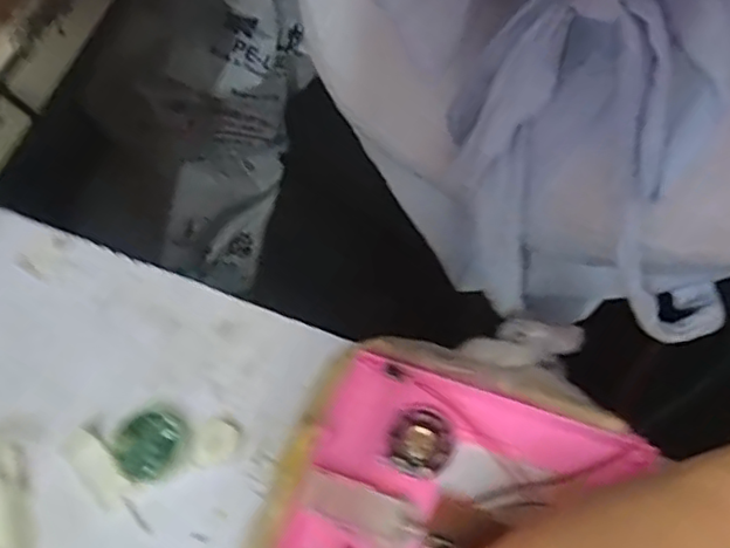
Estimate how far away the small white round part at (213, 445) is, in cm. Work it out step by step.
Endpoints: (194, 441), (239, 441)
Actual size ≈ 2.2 cm
Apparent size = 239 - 194 = 45 px
Focal length ≈ 700 px
Depth = focal length · actual size / apparent size = 700 · 2.2 / 45 = 34.2 cm
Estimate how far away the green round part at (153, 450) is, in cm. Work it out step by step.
Endpoints: (171, 413), (124, 475)
Actual size ≈ 3.7 cm
Apparent size = √((171 - 124)² + (475 - 413)²) = 78 px
Depth = focal length · actual size / apparent size = 700 · 3.7 / 78 = 33.2 cm
